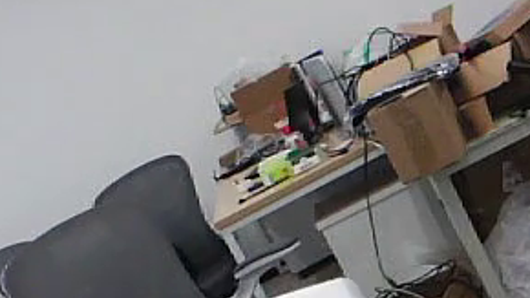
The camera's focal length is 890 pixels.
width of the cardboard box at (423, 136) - 0.20 m
